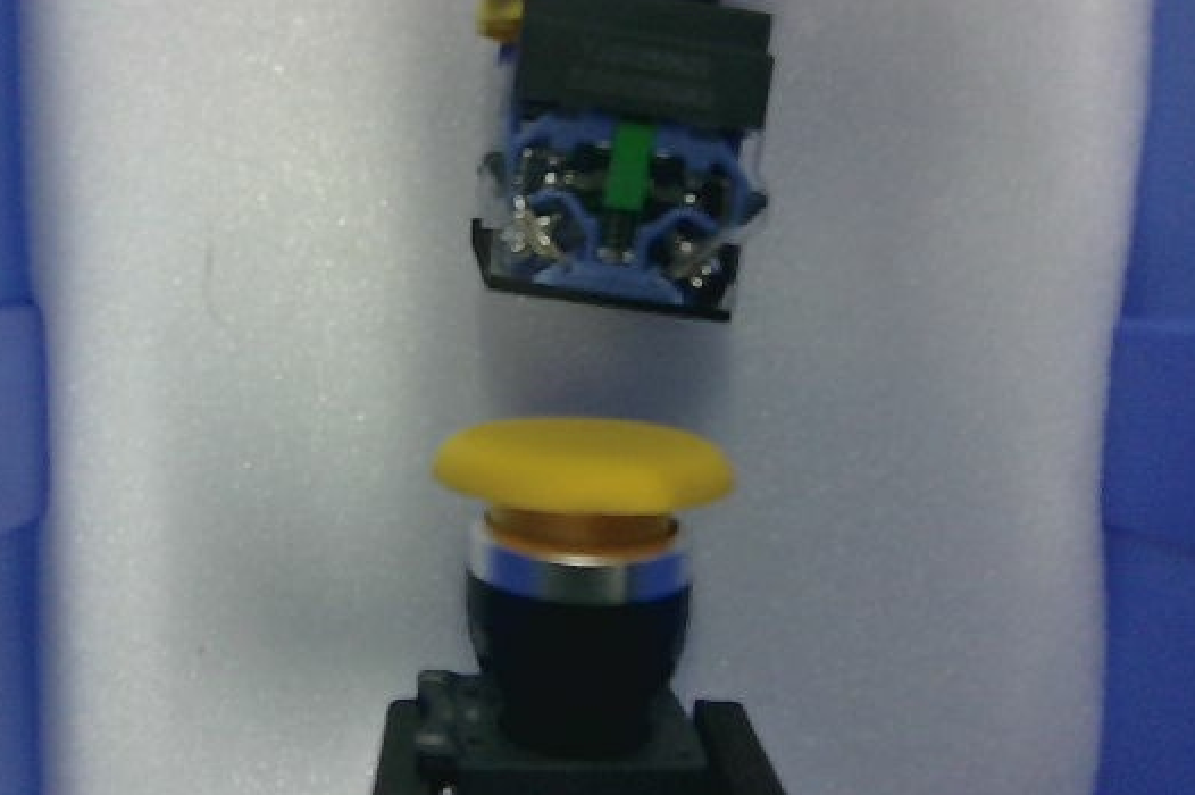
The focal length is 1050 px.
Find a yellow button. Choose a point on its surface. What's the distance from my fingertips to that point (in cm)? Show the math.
Where the fingertips would meet: pixel (580, 761), depth ≈ 16.0 cm
Yellow button: pixel (535, 464), depth ≈ 13.6 cm
Forward = object depth - fingertip depth = 13.6 - 16.0 = -2.4 cm
Right of the fingertips ≈ -0.8 cm
Down from the fingertips ≈ -4.7 cm
Total distance = √(forward² + right² + down²) = √((-2.4)² + (-0.8)² + (-4.7)²) = 5.3 cm
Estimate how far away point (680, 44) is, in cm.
13.1
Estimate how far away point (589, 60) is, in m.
0.130
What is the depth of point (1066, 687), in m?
0.174
